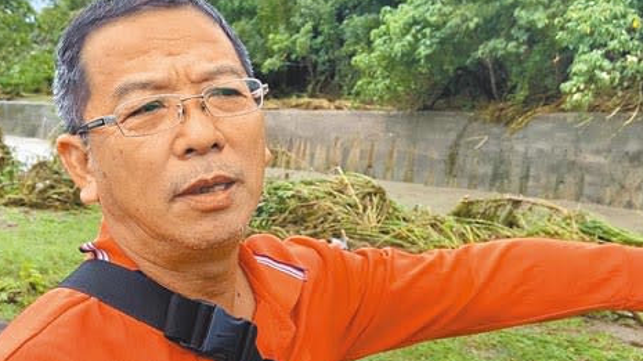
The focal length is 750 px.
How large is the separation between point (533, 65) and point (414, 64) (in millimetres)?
1719

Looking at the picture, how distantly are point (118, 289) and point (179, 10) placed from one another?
1.65 ft

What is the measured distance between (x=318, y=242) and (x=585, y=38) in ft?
25.5

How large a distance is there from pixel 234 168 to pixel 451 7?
9.14 metres

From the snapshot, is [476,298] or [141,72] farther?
[476,298]

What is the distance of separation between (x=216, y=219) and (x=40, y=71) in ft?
50.9

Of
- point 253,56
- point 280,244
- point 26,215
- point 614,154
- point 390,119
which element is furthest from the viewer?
point 253,56

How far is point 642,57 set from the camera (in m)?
8.21

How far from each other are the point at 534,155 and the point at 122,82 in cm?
909

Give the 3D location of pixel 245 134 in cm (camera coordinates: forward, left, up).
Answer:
(130, 13, 8)

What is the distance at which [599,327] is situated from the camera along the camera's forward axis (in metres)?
4.10

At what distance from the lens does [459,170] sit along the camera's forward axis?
10784 millimetres

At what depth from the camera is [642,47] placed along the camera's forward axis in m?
8.17

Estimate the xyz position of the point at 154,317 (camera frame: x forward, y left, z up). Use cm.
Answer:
(117, 26, -22)

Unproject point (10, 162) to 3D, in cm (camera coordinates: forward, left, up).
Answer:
(968, 409, 24)

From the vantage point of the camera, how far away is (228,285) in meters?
1.39

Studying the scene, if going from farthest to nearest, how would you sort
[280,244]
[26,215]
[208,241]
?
1. [26,215]
2. [280,244]
3. [208,241]

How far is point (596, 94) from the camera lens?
906 centimetres

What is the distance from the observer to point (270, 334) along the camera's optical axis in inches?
53.6

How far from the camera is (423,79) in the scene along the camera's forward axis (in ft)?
37.2

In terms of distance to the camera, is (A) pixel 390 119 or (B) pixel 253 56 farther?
(B) pixel 253 56

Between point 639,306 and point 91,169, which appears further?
point 639,306

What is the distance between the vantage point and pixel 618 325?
4.13 metres
